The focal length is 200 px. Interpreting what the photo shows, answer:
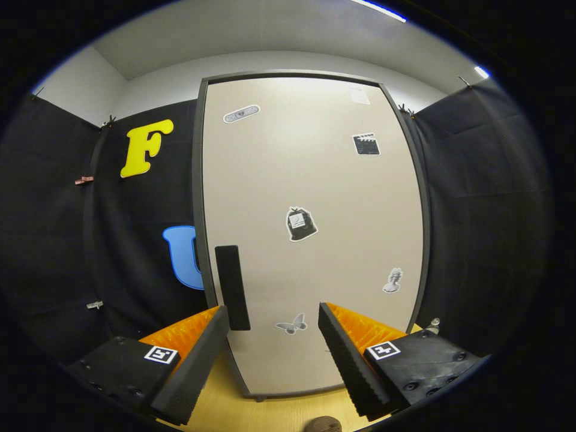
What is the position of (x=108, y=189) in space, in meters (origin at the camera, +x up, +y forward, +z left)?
(0.156, 0.622, 0.830)

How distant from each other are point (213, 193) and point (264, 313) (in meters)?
0.206

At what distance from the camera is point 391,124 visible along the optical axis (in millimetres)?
284

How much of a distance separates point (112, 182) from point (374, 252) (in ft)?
3.417

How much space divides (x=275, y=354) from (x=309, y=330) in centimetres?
7.9

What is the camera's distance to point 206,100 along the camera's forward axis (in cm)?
26.4

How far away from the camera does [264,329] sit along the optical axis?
0.242 metres

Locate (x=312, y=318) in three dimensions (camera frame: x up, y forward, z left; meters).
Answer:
(-0.170, 0.249, -0.040)

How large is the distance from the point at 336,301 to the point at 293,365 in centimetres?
16.3

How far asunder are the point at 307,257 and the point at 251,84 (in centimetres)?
35.0

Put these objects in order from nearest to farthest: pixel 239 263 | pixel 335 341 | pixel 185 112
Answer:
pixel 335 341 < pixel 239 263 < pixel 185 112

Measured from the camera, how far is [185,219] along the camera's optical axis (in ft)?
2.264

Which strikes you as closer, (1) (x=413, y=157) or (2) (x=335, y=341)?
(2) (x=335, y=341)

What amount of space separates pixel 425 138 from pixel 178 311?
1479 millimetres

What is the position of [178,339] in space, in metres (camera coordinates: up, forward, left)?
(-0.083, 0.079, 0.062)

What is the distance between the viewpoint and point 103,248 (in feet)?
1.879

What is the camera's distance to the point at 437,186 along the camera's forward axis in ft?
2.353

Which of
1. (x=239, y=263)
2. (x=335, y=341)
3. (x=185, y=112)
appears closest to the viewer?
(x=335, y=341)

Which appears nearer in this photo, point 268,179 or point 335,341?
point 335,341

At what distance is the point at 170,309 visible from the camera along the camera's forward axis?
0.612m

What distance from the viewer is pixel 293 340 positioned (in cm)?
24.4

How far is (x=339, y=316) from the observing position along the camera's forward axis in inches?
4.67
